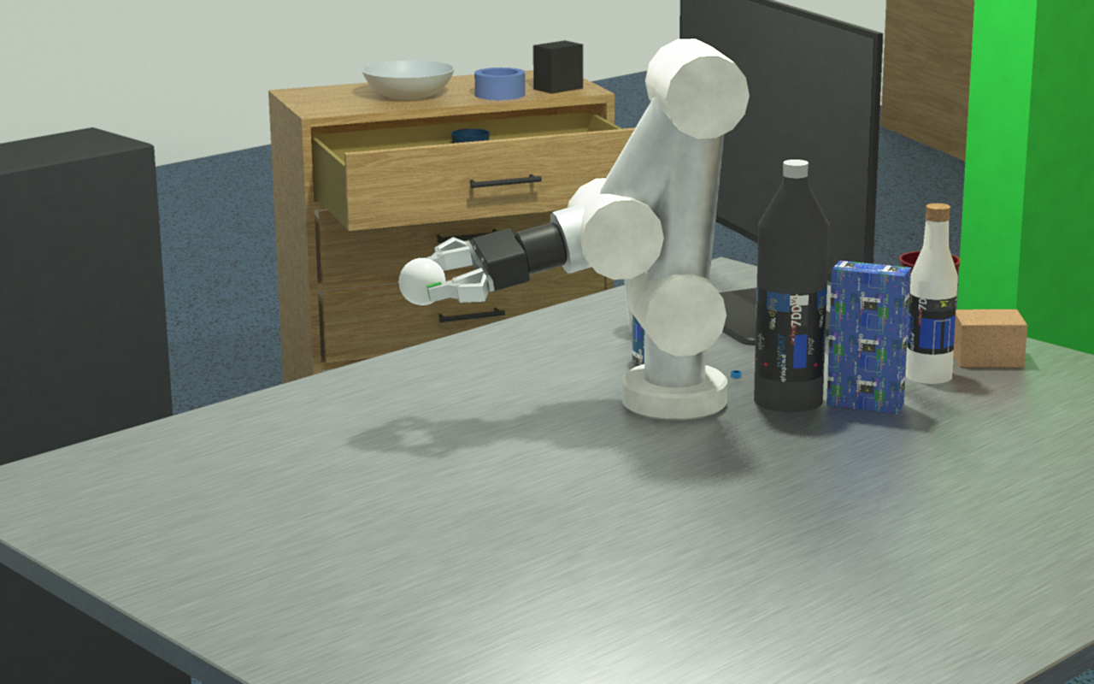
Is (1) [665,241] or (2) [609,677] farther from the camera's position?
(1) [665,241]

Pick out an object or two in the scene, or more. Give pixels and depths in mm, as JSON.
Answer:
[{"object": "bottle", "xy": [791, 297], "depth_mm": 2535}]

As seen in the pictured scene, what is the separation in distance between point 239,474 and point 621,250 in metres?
0.533

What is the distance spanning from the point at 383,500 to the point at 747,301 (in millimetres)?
860

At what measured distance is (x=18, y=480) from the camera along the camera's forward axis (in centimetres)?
238.6

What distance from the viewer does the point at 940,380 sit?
268.1cm

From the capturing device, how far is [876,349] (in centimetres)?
255.7

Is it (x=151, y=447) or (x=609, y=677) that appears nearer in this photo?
(x=609, y=677)

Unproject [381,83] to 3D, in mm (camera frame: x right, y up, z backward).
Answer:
(-334, 522, -4149)

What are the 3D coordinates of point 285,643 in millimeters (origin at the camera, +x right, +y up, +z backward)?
(-253, -291, -1986)

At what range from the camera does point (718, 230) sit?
21.276 ft

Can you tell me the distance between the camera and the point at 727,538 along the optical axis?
2.215m

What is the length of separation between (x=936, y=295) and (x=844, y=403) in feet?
0.629

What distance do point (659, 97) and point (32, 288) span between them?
121.9 centimetres

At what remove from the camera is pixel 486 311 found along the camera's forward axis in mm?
4275

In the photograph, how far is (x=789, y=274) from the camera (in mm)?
2527

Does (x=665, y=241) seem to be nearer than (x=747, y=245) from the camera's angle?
Yes

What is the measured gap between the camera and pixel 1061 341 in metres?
4.019
